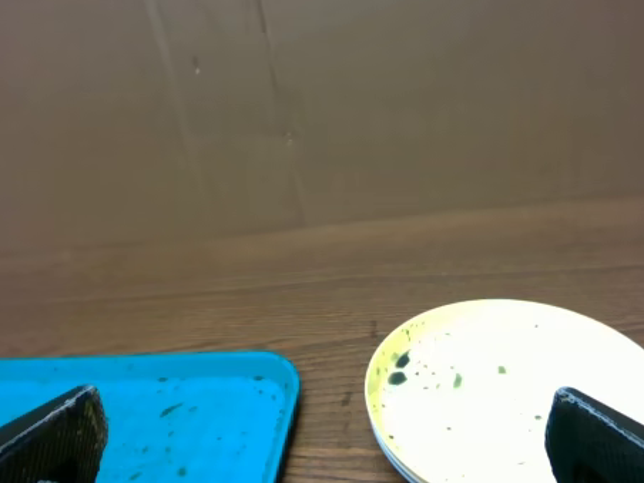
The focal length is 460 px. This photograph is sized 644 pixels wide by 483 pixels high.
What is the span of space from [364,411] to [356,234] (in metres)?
0.299

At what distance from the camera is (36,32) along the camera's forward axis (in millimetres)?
594

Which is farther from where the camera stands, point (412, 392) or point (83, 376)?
point (83, 376)

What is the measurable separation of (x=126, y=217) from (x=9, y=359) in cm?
29.3

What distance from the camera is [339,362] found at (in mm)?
385

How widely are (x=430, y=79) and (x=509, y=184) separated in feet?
0.544

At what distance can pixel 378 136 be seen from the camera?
1.910 feet

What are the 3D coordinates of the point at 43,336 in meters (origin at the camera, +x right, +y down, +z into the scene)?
(-0.309, 0.106, 0.511)

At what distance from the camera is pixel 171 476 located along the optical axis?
30.8 cm

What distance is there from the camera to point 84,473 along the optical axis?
0.288ft

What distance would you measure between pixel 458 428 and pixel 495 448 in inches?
1.00

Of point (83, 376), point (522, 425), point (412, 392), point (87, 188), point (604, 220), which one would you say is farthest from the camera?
point (87, 188)

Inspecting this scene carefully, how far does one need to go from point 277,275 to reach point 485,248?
236 millimetres

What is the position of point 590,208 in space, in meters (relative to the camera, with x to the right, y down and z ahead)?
(0.320, -0.039, 0.547)

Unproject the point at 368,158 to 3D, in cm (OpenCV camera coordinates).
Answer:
(6.0, -10.7, 59.6)

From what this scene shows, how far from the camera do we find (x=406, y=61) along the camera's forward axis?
0.538m

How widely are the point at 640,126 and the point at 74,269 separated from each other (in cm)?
75.5

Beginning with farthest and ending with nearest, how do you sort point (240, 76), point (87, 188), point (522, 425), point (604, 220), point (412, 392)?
point (87, 188) > point (240, 76) > point (604, 220) > point (412, 392) > point (522, 425)

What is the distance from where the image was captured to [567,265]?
0.448 meters

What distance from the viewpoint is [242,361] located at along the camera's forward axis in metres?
0.387

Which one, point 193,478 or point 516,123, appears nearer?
point 193,478

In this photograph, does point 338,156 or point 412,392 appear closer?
point 412,392

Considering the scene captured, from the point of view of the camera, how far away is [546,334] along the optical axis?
34.5 centimetres
